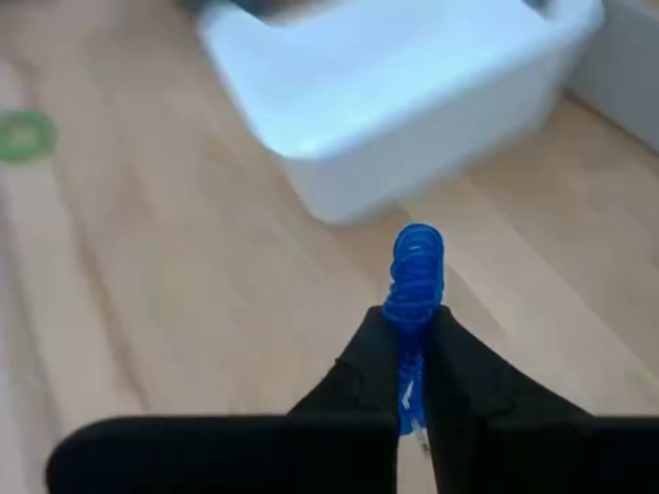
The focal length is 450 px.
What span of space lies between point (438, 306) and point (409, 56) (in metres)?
0.298

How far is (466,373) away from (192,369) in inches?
9.06

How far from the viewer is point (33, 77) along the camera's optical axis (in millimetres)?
428

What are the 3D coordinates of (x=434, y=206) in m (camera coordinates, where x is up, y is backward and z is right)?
(0.026, -0.286, 0.069)

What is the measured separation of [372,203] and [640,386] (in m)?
0.175

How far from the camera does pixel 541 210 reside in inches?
10.65

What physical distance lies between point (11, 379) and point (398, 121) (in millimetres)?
286

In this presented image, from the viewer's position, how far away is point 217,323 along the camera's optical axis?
0.280 m

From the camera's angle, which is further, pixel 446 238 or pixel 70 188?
pixel 70 188

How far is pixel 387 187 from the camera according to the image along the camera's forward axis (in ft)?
0.880

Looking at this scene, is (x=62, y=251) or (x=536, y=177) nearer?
(x=536, y=177)

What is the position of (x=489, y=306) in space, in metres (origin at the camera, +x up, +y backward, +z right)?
(-0.034, -0.249, 0.092)

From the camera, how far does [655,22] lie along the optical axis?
21.1 cm

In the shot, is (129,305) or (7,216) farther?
(7,216)

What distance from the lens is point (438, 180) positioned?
0.947ft

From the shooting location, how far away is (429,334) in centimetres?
8.8

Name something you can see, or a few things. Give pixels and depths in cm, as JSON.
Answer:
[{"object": "blue keychain", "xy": [415, 280], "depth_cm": 9.9}]

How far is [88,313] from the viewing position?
0.303 metres
